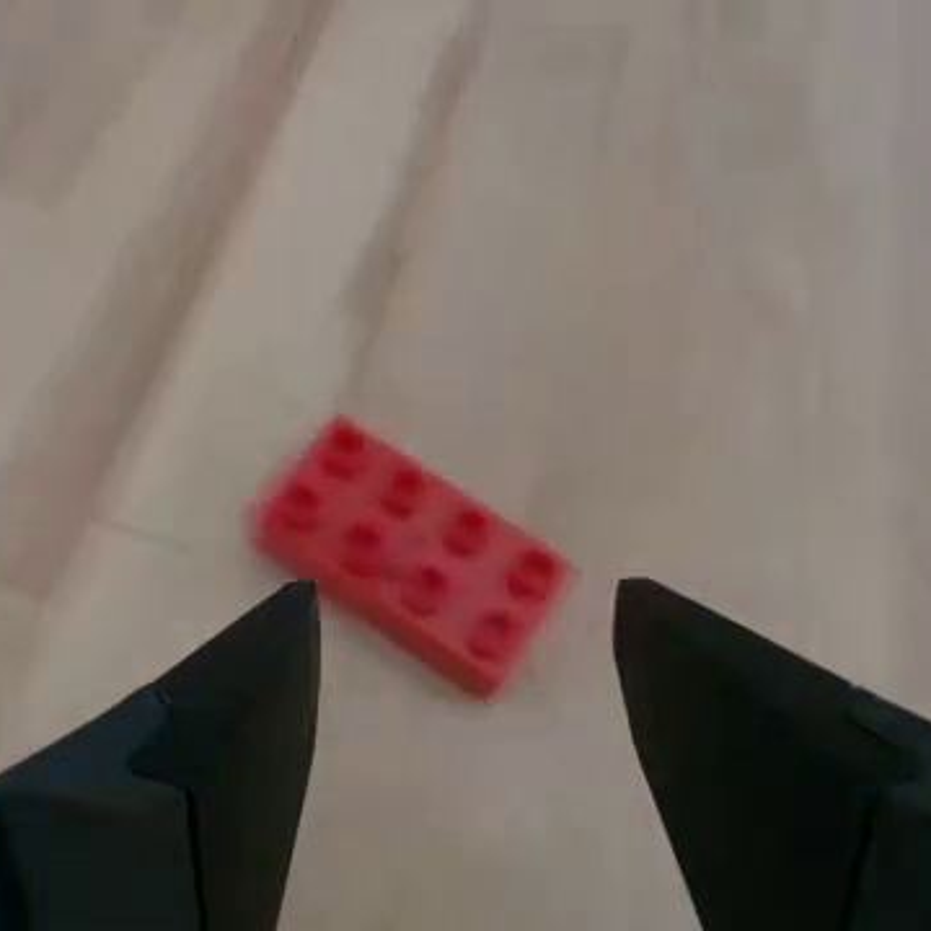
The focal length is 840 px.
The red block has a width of 3 centimetres.
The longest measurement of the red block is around 6 centimetres.
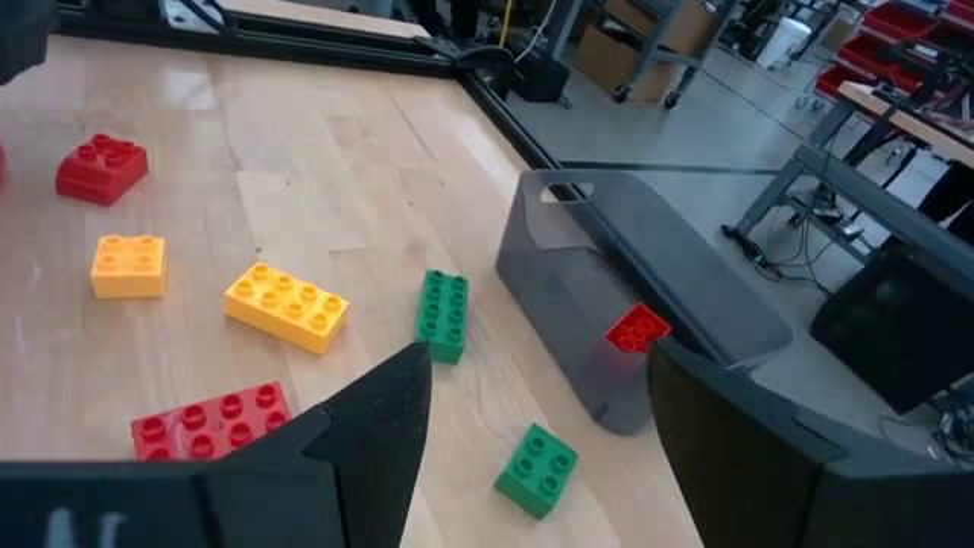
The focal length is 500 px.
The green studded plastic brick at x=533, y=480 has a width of 3 centimetres.
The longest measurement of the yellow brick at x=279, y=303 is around 7 centimetres.
